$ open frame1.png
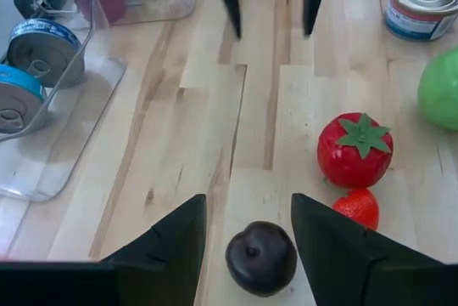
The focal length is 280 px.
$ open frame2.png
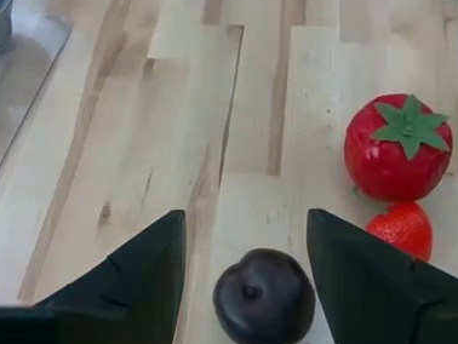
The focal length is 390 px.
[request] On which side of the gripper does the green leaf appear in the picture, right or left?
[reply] right
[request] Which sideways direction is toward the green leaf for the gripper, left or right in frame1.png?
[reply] right
